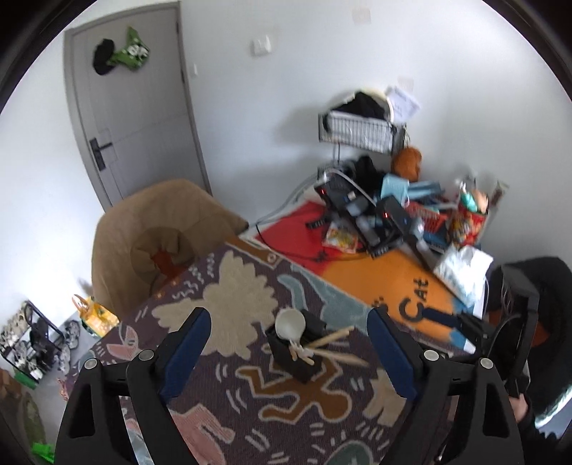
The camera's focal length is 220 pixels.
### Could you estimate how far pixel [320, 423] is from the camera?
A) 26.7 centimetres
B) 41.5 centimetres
A

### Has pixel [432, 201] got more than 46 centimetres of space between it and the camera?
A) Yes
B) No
A

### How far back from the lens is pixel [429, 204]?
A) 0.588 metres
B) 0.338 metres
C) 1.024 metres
A

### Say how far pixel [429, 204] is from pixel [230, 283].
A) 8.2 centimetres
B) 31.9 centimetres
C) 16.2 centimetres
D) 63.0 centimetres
D

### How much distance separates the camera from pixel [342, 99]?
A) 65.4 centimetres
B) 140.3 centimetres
A

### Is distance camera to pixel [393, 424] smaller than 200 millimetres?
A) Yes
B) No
B

